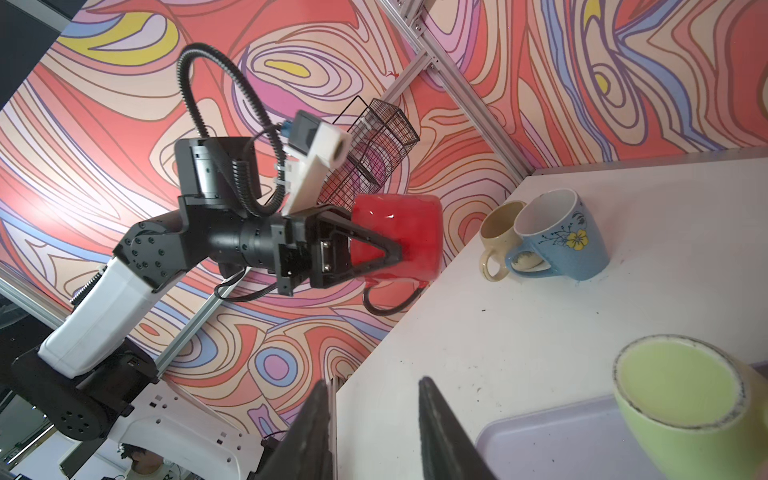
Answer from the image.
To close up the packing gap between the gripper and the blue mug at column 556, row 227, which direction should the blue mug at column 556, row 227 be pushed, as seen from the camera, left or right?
Left
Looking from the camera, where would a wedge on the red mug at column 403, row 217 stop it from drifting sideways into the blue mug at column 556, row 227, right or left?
Right
